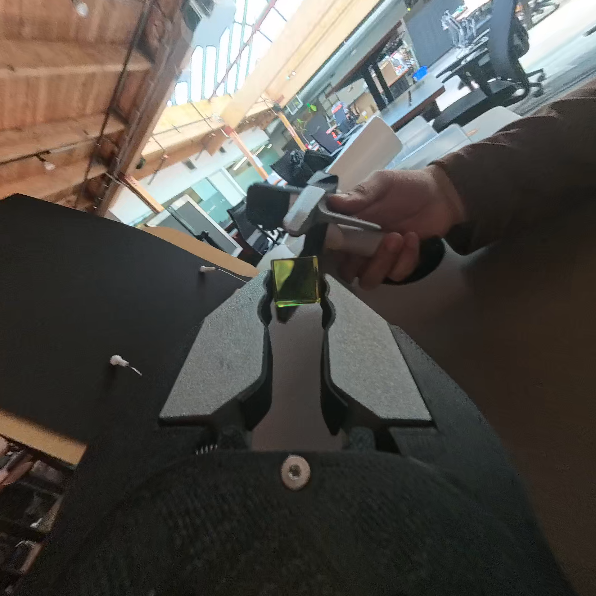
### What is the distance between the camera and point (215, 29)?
Maybe 309.0 centimetres.

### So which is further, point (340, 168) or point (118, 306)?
Point (340, 168) is deeper.

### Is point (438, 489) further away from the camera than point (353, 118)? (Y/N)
N

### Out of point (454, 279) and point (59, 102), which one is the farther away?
Point (59, 102) is further.

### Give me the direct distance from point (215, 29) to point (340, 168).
420.2 centimetres

